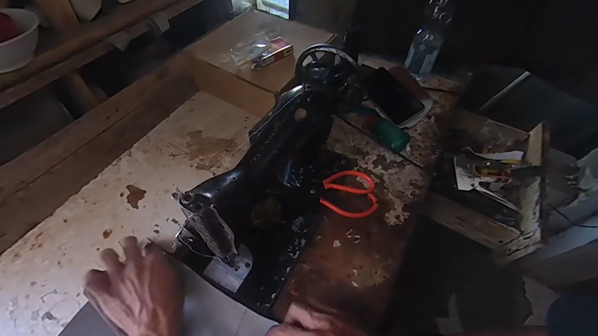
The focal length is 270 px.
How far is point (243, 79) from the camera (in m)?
0.607
